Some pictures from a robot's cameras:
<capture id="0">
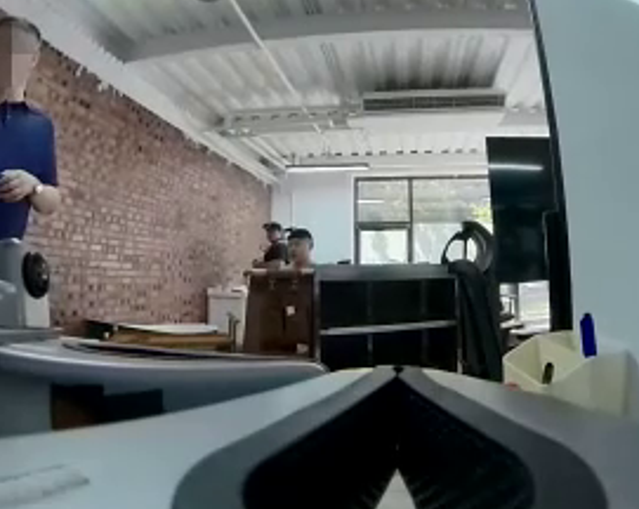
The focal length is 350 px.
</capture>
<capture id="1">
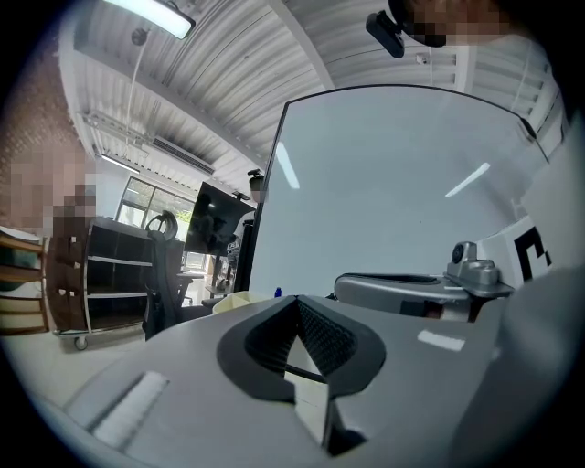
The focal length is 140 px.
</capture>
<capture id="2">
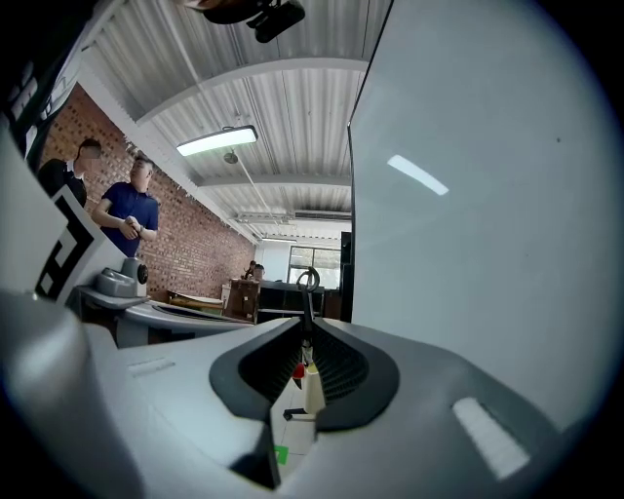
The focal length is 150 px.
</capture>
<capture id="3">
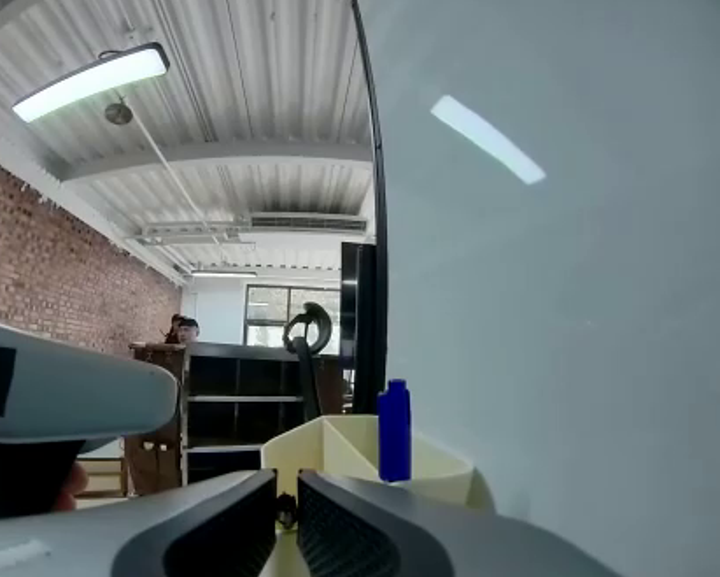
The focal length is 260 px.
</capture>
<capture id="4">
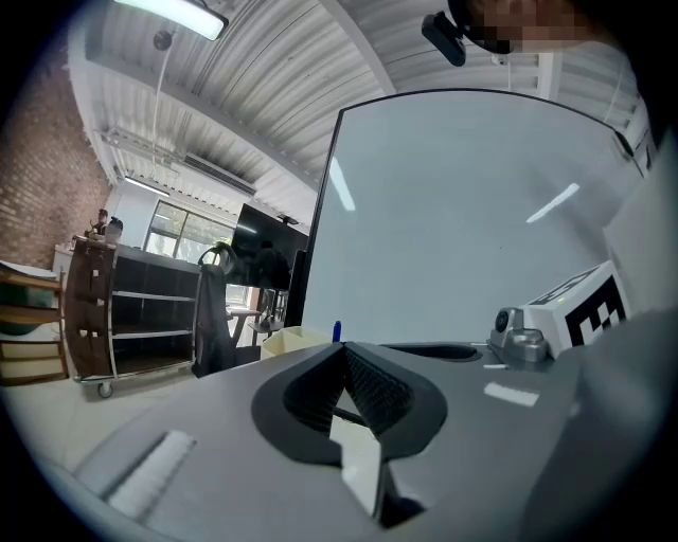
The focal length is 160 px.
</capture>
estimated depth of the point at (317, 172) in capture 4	240 cm
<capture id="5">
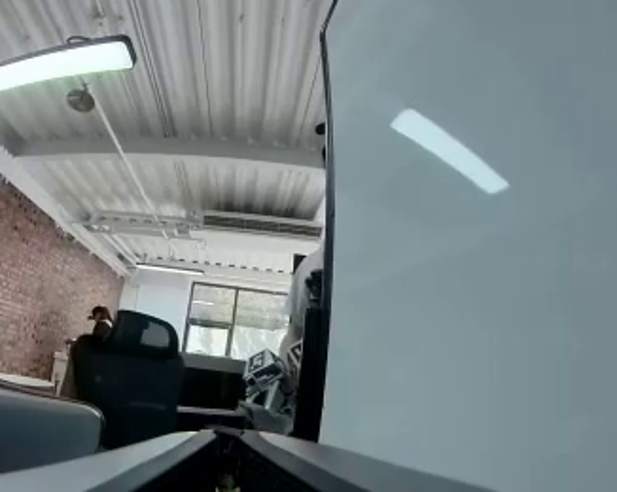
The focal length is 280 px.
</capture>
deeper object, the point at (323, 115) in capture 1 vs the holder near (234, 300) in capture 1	the point at (323, 115) in capture 1
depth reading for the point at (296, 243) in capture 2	468 cm
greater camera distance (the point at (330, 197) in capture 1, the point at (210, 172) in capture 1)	the point at (210, 172) in capture 1
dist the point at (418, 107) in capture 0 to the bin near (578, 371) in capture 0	326 cm
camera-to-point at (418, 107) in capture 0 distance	309 cm
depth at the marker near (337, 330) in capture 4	23 cm
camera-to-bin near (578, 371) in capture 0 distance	28 cm
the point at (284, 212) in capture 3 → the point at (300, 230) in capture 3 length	28 cm
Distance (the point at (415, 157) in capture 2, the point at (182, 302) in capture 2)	239 cm
